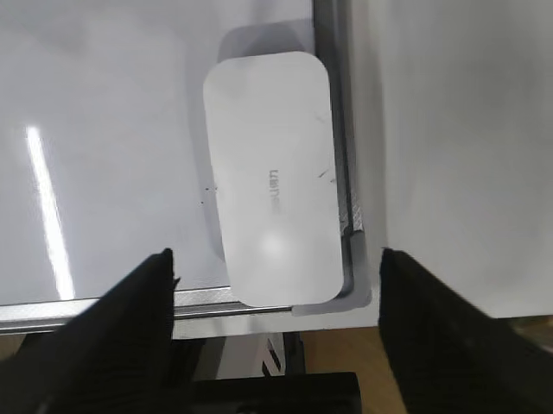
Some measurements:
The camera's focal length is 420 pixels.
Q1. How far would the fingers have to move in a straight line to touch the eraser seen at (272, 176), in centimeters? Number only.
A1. 9.5

